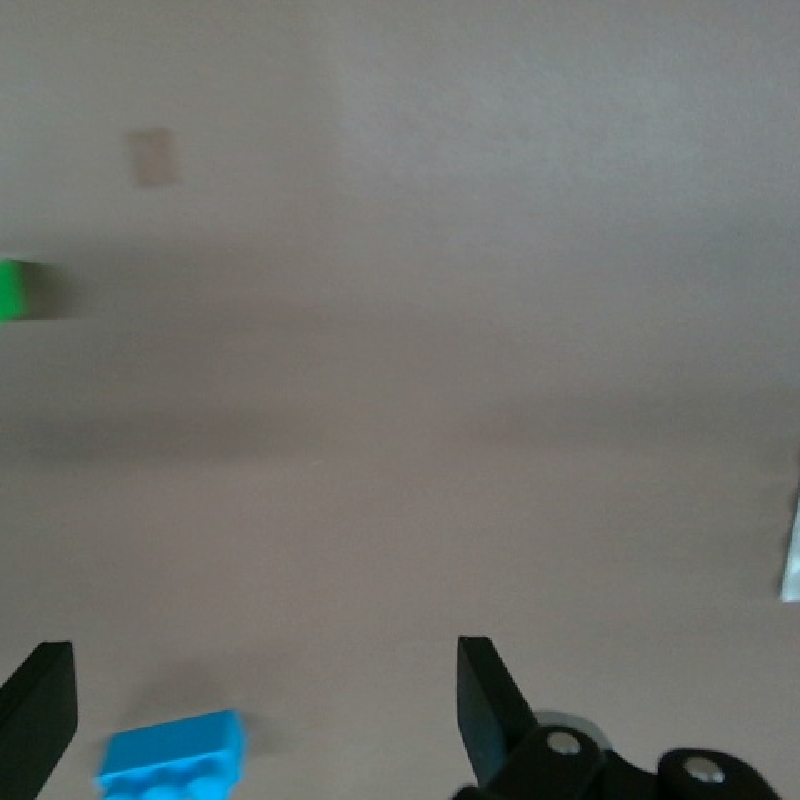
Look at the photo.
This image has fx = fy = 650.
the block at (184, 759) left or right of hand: Left.
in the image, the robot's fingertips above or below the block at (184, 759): Above.
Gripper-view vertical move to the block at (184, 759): Down.
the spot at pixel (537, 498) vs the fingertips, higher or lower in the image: Higher.
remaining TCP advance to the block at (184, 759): 0.266 m.
